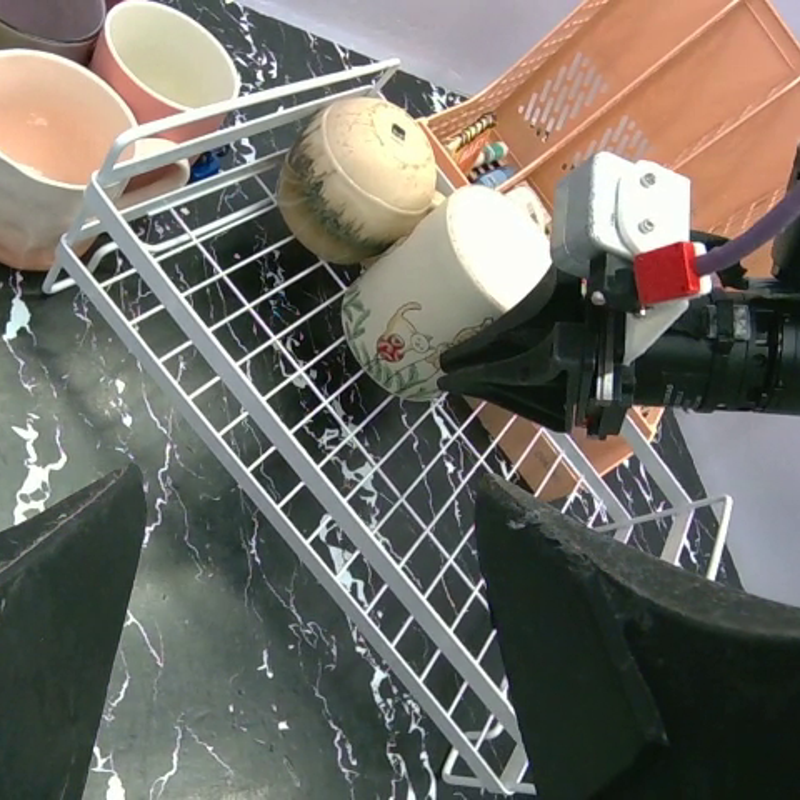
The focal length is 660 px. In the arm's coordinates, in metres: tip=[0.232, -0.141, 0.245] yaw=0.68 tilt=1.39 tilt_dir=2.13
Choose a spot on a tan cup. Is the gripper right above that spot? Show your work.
Tan cup: at (39, 124)
Spot straight below the gripper: (50, 624)
Error right in the picture ~ -0.069 m
Error up in the picture ~ 0.249 m
Picture right, in the arm's axes = (cos(yaw), sin(yaw)) = (cos(0.68), sin(0.68)) = (0.778, 0.629)
Picture up, in the arm's axes = (-sin(yaw), cos(yaw)) = (-0.629, 0.778)
Move = error right * picture right + error up * picture up = -0.069 * (0.778, 0.629) + 0.249 * (-0.629, 0.778) = (-0.210, 0.150) m
New position = tip + move = (0.232, -0.141) + (-0.210, 0.150) = (0.022, 0.009) m
Distance to move = sqrt((-0.210)**2 + 0.150**2) = 0.258 m
Lined up (within 0.02 m)? 0.258 >= 0.02, so no
